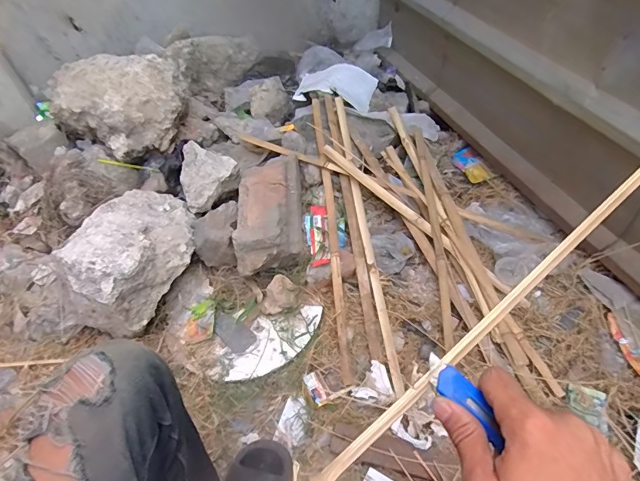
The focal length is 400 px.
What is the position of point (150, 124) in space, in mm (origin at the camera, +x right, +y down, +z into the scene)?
(-470, -321, 1106)

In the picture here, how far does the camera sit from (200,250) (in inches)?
37.98

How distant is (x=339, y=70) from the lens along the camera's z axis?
138.2 centimetres

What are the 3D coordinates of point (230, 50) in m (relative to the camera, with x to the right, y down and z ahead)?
(-0.317, -0.672, 1.414)

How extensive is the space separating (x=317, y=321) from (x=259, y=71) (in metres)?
0.992

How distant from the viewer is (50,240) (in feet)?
3.527

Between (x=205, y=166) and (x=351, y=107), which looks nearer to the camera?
(x=205, y=166)

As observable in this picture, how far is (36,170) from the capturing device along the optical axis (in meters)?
1.227

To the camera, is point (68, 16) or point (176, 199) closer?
point (176, 199)

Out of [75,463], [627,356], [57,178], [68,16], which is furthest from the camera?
[68,16]

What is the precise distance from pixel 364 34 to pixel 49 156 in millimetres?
1194

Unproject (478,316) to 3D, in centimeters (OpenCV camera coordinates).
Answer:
(35.6, 17.0, 89.5)

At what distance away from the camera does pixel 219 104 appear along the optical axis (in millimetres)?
1410

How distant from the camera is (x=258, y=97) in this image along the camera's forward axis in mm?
1317

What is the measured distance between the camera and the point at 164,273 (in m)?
0.882

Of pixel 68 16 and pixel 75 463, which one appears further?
pixel 68 16

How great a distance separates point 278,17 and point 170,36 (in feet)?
1.267

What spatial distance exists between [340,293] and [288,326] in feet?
0.471

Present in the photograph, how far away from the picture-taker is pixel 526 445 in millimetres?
230

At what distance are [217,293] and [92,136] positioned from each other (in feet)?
2.120

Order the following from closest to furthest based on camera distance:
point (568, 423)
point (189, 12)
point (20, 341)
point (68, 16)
point (568, 423), point (20, 341), point (68, 16), point (189, 12)

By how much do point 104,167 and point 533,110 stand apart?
1.143 m

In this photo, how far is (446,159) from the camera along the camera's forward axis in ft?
4.028
